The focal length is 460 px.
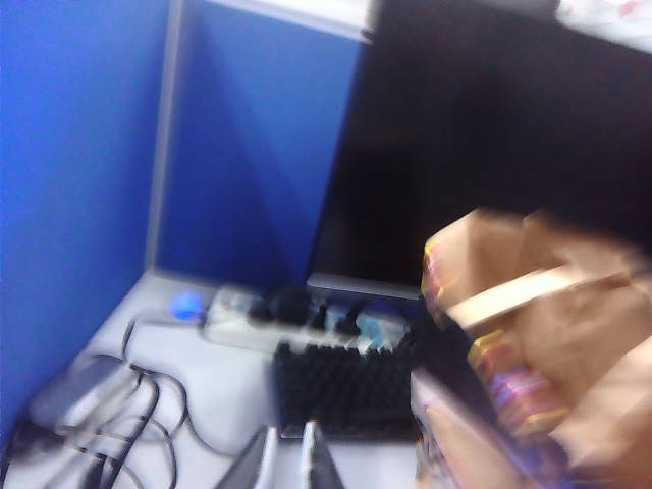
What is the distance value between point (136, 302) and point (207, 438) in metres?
0.285

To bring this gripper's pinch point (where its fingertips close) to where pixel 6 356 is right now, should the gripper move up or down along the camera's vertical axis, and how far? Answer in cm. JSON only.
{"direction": "down", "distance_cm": 5.4}

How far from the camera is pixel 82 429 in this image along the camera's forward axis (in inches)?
17.48

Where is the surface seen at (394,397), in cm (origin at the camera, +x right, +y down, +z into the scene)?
(7.4, 18.8, 57.1)

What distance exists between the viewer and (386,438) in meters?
0.534

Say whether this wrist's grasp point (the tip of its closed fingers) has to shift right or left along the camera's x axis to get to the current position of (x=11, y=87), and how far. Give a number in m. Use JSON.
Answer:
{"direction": "left", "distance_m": 0.208}

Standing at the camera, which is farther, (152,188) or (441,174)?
(152,188)

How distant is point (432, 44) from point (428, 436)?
0.388m

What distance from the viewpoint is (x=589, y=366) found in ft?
0.943

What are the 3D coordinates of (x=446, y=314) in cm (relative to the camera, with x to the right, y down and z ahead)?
(8.4, 5.2, 34.8)

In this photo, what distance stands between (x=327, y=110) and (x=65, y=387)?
475mm

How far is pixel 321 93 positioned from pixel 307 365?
37.9 cm

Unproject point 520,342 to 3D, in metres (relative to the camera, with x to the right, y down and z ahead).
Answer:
(0.130, 0.068, 0.325)

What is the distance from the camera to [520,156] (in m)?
0.547

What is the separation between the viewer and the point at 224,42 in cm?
63.6

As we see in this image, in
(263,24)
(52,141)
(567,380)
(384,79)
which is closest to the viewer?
(567,380)

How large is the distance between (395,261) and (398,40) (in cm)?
25.2

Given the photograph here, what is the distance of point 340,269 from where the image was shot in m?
0.570

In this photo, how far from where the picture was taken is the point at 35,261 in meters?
0.398

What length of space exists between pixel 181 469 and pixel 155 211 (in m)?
0.410

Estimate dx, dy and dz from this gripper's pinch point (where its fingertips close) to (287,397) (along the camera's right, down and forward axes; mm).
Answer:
(-45, 137, 438)

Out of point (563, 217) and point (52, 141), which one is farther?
point (563, 217)

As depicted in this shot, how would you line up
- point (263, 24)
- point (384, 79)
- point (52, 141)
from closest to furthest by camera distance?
point (52, 141) → point (384, 79) → point (263, 24)

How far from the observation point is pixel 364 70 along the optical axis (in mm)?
477

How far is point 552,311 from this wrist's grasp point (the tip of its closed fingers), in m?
0.267

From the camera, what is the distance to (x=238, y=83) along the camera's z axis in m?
0.659

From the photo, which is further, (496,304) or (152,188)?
(152,188)
